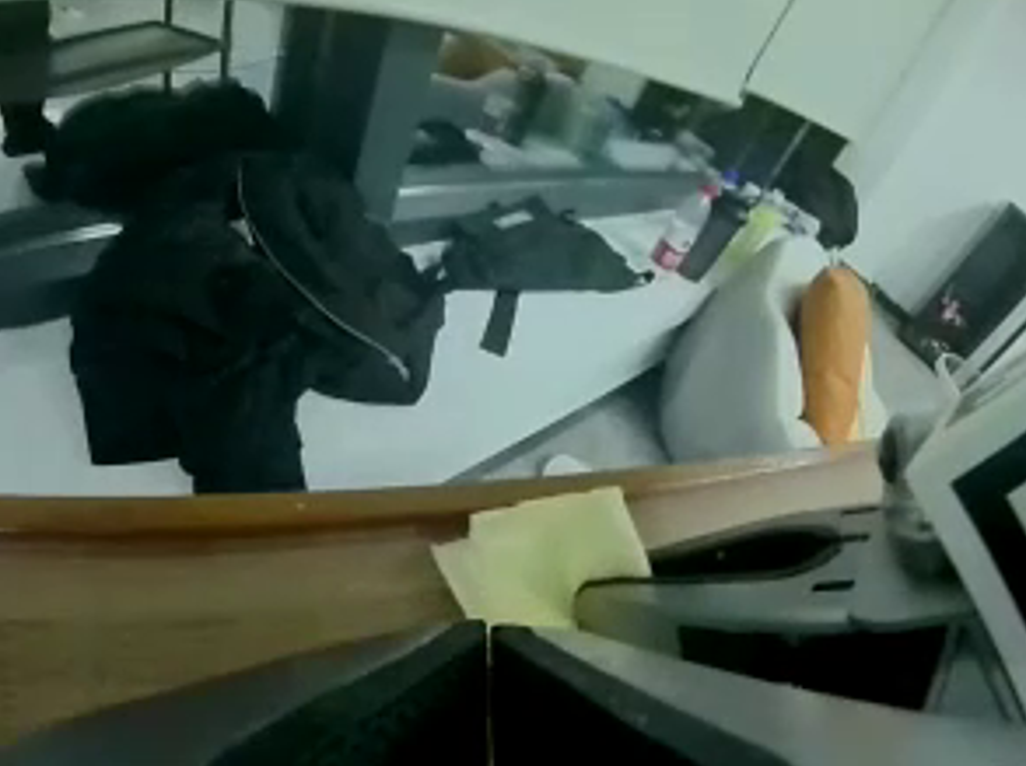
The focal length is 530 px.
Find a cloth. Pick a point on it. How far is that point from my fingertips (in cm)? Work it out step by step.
Where the fingertips would meet: at (511, 614), depth ≈ 11.0 cm
Cloth: at (537, 547), depth ≈ 18.6 cm
Ahead = object depth − fingertip depth = 18.6 − 11.0 = 7.6 cm
Right of the fingertips ≈ 1.5 cm
Down from the fingertips ≈ 1.1 cm
Total distance = √(ahead² + right² + down²) = √(7.6² + 1.5² + 1.1²) = 7.8 cm
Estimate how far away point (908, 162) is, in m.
2.095
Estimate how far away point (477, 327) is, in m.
0.751
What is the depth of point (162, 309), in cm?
43.3
